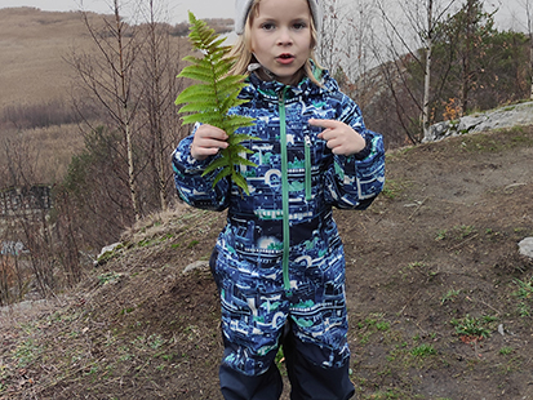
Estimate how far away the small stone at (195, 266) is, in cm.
505.7
